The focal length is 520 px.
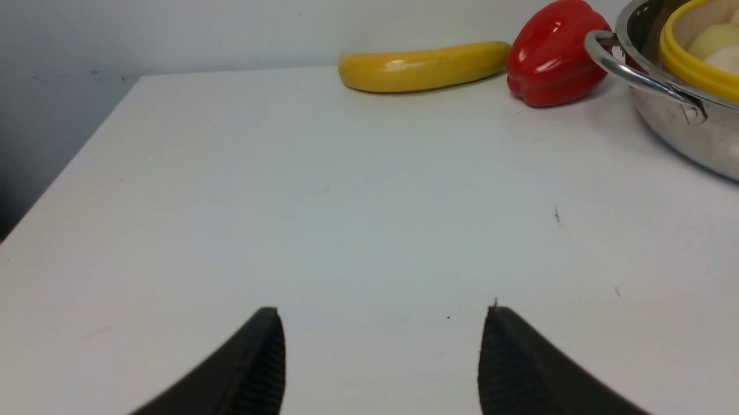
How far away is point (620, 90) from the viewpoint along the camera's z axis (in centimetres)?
46.3

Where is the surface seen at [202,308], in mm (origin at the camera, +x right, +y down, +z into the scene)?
(-98, 54, 301)

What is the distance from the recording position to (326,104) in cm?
47.8

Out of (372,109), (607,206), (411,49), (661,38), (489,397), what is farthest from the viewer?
(411,49)

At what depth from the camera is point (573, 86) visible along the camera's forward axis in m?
0.43

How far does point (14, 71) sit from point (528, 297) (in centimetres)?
55.2

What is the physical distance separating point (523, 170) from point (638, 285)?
12.0 centimetres

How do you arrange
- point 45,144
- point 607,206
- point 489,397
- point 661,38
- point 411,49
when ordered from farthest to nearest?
1. point 45,144
2. point 411,49
3. point 661,38
4. point 607,206
5. point 489,397

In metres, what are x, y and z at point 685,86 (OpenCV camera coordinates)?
(0.194, -0.079, 0.324)

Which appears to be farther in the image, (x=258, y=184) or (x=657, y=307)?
(x=258, y=184)

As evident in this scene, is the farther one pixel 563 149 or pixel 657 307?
pixel 563 149

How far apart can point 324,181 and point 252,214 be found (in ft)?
0.19

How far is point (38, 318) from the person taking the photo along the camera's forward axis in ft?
0.99

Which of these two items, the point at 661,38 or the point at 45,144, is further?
the point at 45,144

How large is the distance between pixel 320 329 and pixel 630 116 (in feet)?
1.04

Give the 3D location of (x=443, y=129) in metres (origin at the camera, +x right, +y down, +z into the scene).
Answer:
(0.059, -0.070, 0.433)

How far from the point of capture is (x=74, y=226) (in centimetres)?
36.5

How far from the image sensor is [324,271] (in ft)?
1.04

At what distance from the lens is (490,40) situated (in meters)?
0.52

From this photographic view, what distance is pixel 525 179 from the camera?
14.79 inches

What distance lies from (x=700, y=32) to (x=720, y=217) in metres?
0.17

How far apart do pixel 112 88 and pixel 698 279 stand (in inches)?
21.73

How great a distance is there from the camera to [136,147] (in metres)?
0.44
